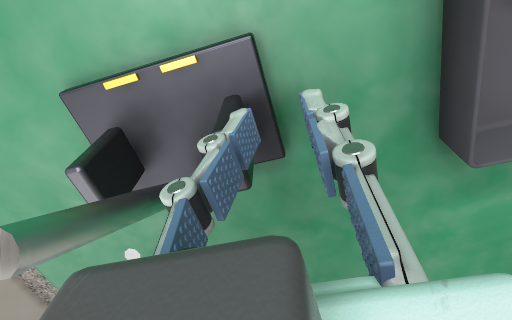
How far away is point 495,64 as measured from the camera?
0.228 m

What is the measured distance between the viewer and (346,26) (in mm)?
221

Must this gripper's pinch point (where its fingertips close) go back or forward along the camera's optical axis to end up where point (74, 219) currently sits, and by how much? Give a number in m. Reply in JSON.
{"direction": "back", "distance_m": 0.052}

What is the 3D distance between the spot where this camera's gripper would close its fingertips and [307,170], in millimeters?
129

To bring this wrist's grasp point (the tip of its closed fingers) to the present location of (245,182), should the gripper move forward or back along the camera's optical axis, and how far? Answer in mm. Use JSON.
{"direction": "forward", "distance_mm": 31}

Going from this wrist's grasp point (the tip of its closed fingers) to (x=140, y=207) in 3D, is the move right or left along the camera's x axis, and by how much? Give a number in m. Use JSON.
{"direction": "left", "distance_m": 0.073}

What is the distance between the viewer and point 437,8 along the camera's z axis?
213 mm

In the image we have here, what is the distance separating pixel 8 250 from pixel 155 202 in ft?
0.284

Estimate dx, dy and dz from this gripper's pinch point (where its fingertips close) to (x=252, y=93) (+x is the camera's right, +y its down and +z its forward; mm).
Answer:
(-12, -38, 65)

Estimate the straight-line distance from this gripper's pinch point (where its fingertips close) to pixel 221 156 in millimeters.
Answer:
43

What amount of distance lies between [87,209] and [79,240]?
1.5cm

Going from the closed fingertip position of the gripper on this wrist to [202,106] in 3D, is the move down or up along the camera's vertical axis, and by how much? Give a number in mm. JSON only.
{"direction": "up", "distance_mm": 29}

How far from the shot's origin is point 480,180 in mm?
289

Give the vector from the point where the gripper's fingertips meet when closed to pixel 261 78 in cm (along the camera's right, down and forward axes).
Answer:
(-0.4, -4.8, 5.9)

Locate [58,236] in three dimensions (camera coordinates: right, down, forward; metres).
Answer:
(-0.074, 0.029, 0.109)

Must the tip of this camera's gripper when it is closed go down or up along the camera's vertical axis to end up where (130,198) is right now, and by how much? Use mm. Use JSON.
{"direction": "down", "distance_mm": 37}

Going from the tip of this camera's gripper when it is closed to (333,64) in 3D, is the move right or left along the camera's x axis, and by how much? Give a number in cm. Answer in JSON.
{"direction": "right", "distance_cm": 5.4}

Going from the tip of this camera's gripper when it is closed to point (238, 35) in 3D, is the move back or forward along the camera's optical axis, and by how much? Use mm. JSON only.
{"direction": "forward", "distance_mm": 56}

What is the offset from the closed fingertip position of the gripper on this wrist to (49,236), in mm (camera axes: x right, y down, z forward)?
(-83, 43, -65)
